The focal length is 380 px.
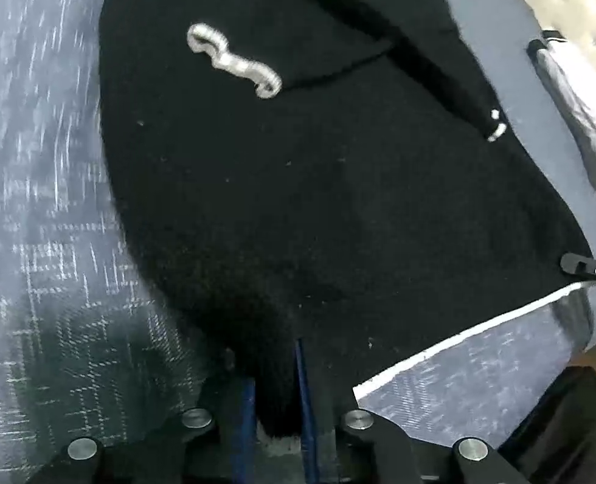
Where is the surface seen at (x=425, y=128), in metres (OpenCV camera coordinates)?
(0.101, -0.088, 0.273)

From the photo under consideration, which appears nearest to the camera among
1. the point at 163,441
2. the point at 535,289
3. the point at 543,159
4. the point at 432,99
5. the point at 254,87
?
the point at 163,441

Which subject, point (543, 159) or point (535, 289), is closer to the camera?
point (535, 289)

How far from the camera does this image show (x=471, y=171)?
28.6cm

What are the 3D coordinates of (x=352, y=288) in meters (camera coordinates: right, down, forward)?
(0.027, 0.023, 0.181)

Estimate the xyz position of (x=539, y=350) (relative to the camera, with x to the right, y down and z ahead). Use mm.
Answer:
(225, 99, 285)

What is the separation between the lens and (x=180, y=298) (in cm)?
14.1

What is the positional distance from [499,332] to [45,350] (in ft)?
0.947

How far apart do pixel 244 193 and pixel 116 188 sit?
58mm

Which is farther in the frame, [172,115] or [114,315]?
[172,115]

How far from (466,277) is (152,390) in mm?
199

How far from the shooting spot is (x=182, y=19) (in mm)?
184

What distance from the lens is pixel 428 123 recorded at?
280mm

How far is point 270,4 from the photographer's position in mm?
223

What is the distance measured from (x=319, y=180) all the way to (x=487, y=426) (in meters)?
0.207

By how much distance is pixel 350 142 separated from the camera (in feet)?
0.713

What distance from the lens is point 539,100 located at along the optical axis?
0.572 metres

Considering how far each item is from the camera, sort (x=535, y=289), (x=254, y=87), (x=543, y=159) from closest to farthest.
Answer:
(x=254, y=87), (x=535, y=289), (x=543, y=159)

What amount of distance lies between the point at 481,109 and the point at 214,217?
0.979ft

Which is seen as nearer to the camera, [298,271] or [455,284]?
[298,271]

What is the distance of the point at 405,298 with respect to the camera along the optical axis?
0.195 m

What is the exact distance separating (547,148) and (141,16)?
59.0 centimetres

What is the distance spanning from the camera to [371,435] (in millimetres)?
72
